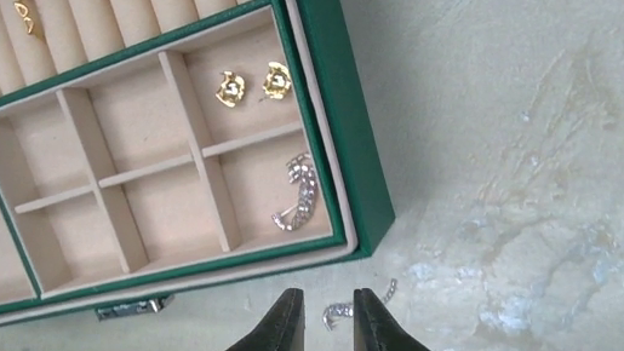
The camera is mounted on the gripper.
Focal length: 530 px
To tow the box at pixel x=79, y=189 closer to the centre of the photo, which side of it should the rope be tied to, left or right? right
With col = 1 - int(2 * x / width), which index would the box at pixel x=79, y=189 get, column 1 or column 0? column 1
